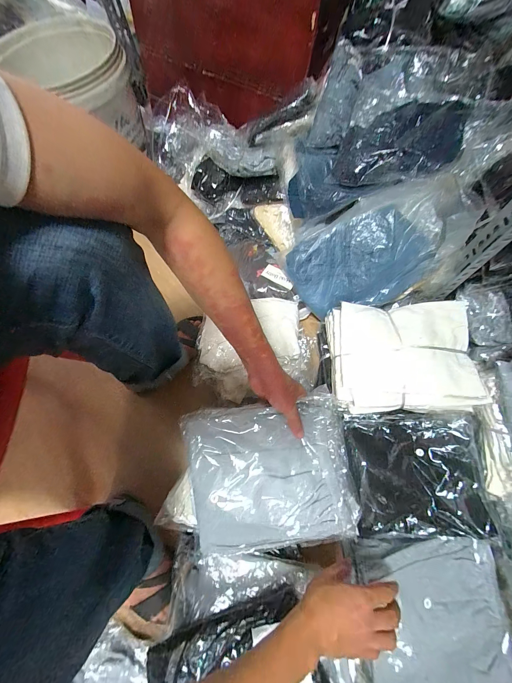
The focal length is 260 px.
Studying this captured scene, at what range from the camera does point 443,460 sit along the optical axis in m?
0.477

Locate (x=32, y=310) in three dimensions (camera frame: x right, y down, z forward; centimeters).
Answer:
(-20.7, -2.9, 24.3)

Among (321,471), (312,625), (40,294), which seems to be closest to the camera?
(40,294)

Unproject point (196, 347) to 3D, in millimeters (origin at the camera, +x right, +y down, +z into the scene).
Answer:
(-145, 14, 642)

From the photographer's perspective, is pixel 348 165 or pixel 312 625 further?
pixel 348 165

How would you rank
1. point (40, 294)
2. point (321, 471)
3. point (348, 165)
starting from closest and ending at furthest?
point (40, 294) < point (321, 471) < point (348, 165)

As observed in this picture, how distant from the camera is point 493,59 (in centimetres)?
52.6

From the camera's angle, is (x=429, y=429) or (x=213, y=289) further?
(x=429, y=429)

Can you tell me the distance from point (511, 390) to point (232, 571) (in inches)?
22.87

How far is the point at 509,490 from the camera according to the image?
467 millimetres

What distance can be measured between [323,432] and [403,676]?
39.8 cm

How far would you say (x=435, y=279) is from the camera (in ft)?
1.822

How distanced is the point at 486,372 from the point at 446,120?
0.484 meters

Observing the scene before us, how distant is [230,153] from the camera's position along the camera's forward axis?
665 mm

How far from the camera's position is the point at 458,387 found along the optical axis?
1.566ft

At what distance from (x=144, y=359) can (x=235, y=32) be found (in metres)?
0.736

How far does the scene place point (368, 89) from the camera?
0.552m

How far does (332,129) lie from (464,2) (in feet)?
1.052

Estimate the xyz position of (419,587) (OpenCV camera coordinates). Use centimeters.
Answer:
(27.8, 41.8, 44.8)

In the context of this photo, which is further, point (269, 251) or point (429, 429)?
point (269, 251)

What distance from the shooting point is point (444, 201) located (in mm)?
502

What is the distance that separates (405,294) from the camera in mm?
619

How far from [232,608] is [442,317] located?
643 millimetres
